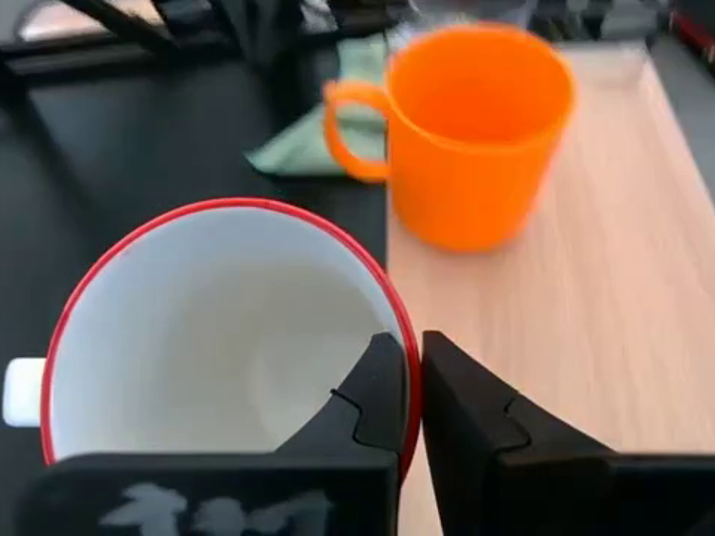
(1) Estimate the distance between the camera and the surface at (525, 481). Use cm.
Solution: 4.9 cm
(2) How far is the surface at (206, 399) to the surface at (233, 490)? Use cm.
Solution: 11.0 cm
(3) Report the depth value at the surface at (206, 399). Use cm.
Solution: 13.7 cm
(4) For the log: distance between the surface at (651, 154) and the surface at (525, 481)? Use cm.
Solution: 32.8 cm
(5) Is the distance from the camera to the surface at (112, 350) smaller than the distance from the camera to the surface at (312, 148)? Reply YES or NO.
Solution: YES
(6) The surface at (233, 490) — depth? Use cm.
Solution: 3.5 cm
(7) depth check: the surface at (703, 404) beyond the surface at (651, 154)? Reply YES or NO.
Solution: NO
